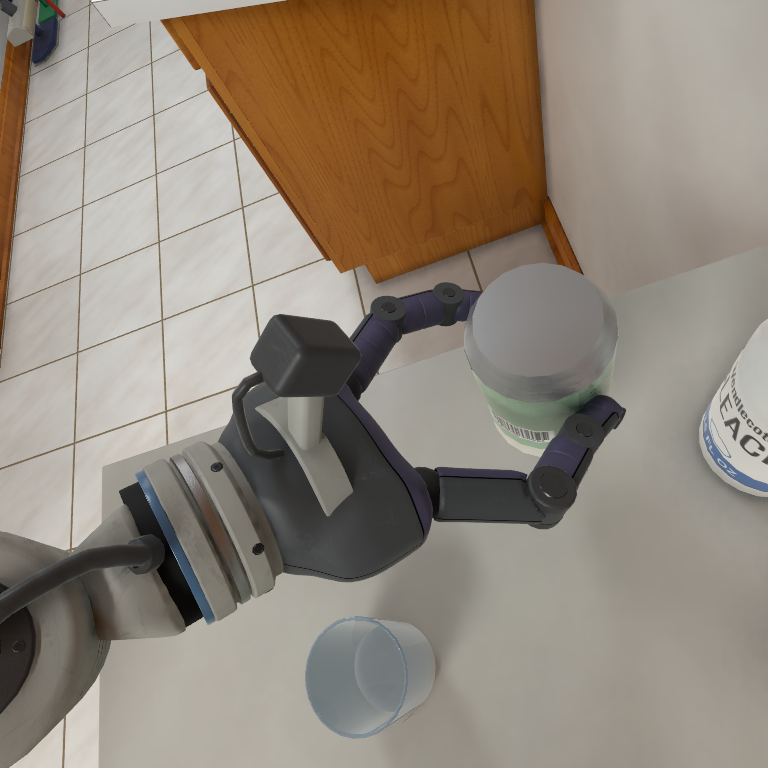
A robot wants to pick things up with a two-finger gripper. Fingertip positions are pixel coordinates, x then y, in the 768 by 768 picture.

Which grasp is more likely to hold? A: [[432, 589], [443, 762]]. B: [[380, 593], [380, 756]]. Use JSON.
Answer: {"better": "B", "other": "slips"}

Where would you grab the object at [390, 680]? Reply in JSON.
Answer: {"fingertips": [[381, 601], [407, 737]]}

